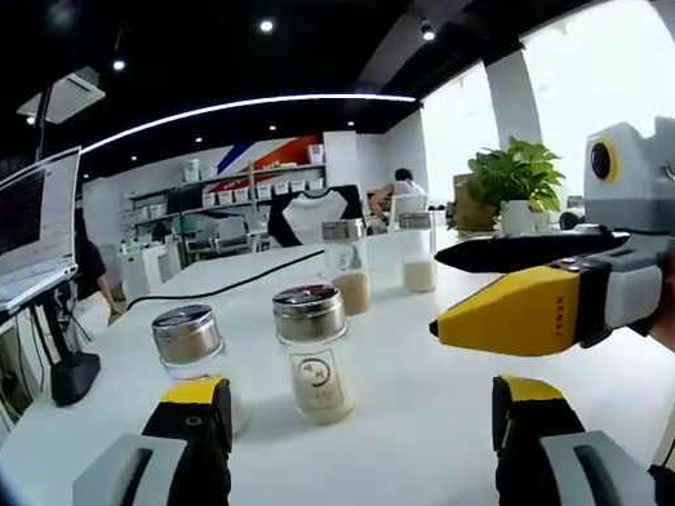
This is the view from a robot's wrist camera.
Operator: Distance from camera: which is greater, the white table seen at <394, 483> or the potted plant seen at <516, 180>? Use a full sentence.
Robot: When the white table seen at <394, 483> and the potted plant seen at <516, 180> are compared by camera distance, the farther is the potted plant.
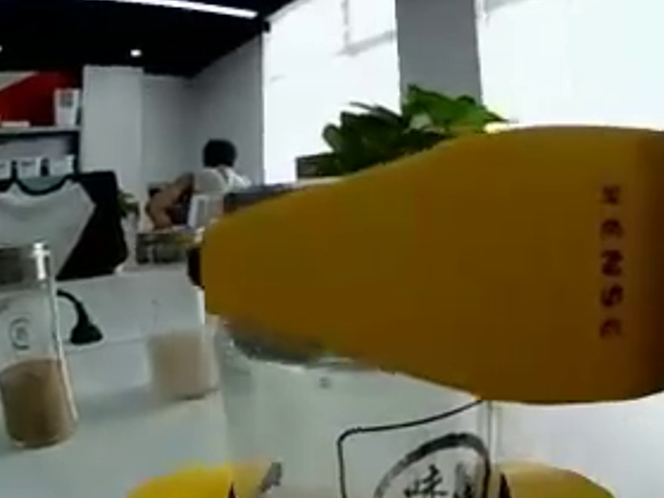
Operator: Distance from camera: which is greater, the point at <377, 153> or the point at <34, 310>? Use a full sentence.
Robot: When the point at <377, 153> and the point at <34, 310> are compared by camera distance, the farther is the point at <377, 153>.
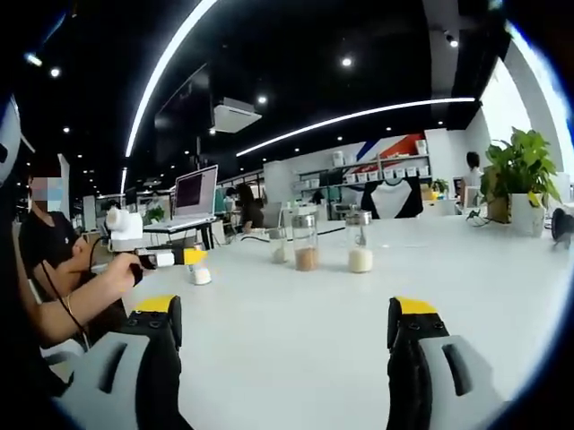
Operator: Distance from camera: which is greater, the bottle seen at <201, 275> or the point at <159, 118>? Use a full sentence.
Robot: When the bottle seen at <201, 275> and the point at <159, 118> are compared by camera distance, the farther is the point at <159, 118>.
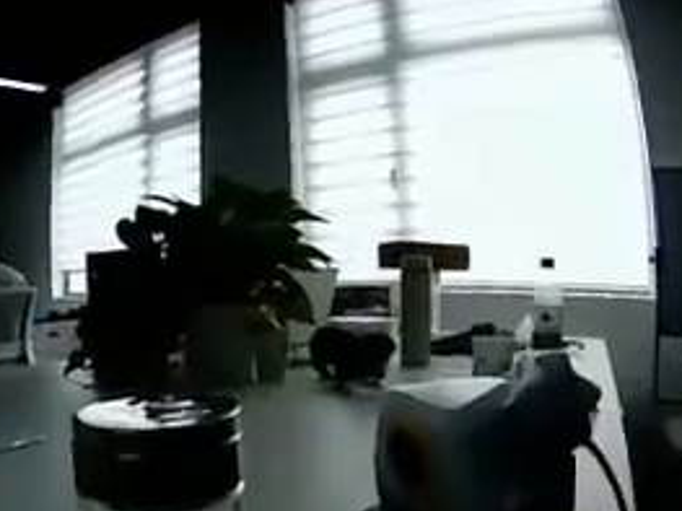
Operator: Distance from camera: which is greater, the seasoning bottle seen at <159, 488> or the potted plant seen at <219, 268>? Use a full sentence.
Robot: When the seasoning bottle seen at <159, 488> and the potted plant seen at <219, 268> are compared by camera distance, the farther is the potted plant.
